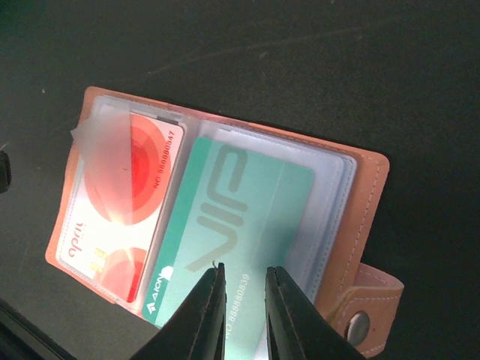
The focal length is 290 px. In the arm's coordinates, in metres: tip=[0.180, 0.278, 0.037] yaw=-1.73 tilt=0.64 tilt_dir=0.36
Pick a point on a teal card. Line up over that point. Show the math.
Teal card: pixel (237, 214)
Where the gripper would land: (265, 269)
Offset right in the picture ≈ -0.012 m
Offset up in the picture ≈ 0.021 m
Picture right, in the arm's axes = (cos(yaw), sin(yaw)) = (cos(-1.73), sin(-1.73)) = (-0.159, -0.987)
Picture up, in the arm's axes = (-sin(yaw), cos(yaw)) = (0.987, -0.159)
Move = offset right × picture right + offset up × picture up = -0.012 × (-0.159, -0.987) + 0.021 × (0.987, -0.159) = (0.023, 0.009) m
New position = tip + move = (0.180, 0.278) + (0.023, 0.009) = (0.203, 0.287) m
Distance to move = √(0.023² + 0.009²) = 0.025 m
Lined up before moving (within 0.02 m)? 0.025 ≥ 0.02, so no
